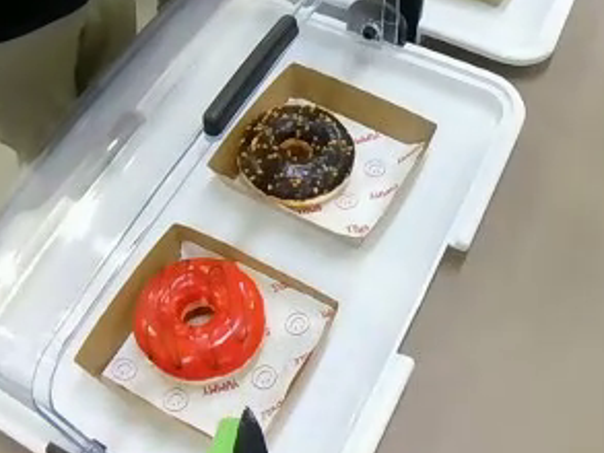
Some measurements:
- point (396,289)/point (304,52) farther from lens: point (304,52)
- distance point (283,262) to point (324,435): 5.4 inches
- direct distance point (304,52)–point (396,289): 9.9 inches
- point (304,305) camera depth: 21.0 inches
